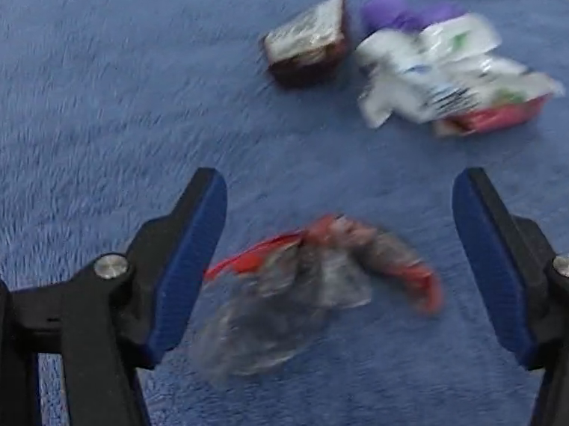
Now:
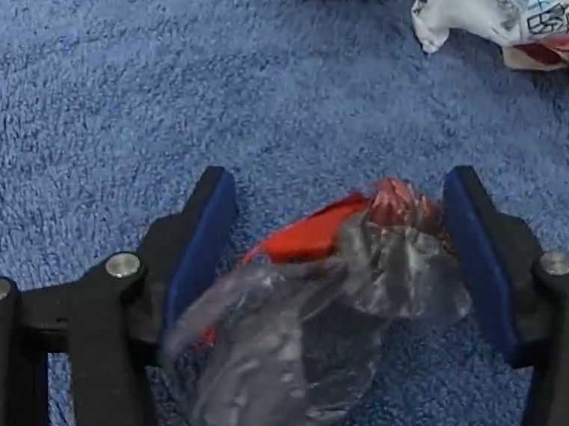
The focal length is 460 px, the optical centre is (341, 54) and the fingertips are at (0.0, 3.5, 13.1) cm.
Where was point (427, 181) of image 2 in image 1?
[370, 214]
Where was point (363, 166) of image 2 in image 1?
[327, 205]
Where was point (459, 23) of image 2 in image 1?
[394, 106]
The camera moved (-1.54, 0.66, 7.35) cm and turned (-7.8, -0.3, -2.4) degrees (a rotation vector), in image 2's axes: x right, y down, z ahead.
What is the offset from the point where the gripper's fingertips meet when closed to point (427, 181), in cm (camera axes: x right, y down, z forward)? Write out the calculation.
In image 1: (370, 214)
Lens distortion: small
Corrected for the turn = (370, 214) rotated by (7.8, 0.3, 2.4) degrees = (366, 148)
Shift in x = 366 - 427 = -61 px
Pixels from centre = 366 - 341 = 25 px
Depth = (focal length × move right - pixels from centre × move ahead) / shift = (460 × (-1.54) - 25 × 7.35) / (-61) = (-708.4 - 183.75) / (-61) = -892.15 / (-61) = 14.6 cm
Right of the camera ≈ 2.8 cm
Down from the camera ≈ 4.2 cm
From the fingertips = (right, down, depth) - fingertips = (2.8, 4.2, 14.6) - (0.0, 3.5, 13.1) = (2.8, 0.7, 1.5) cm
Is that point where the fingertips would close? maybe
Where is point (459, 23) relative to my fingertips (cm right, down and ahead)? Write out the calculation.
In image 1: (394, 106)
Lens distortion: small
Corrected for the turn = (394, 106) rotated by (7.8, 0.3, 2.4) degrees = (395, 45)
Shift in x = 395 - 459 = -64 px
Pixels from centre = 395 - 341 = 54 px
Depth = (focal length × move right - pixels from centre × move ahead) / shift = (460 × (-1.54) - 54 × 7.35) / (-64) = (-708.4 - 396.9) / (-64) = -1105.3 / (-64) = 17.3 cm
Right of the camera = (x - centre x) × depth / focal length = (459 - 341) × 17.3 / 460 = 4.4 cm
Down from the camera = (y - centre y) × depth / focal length = (23 - 54) × 17.3 / 460 = -1.2 cm
From the fingertips = (right, down, depth) - fingertips = (4.4, -1.2, 17.3) - (0.0, 3.5, 13.1) = (4.4, -4.7, 4.2) cm
Is that point where the fingertips would close? no
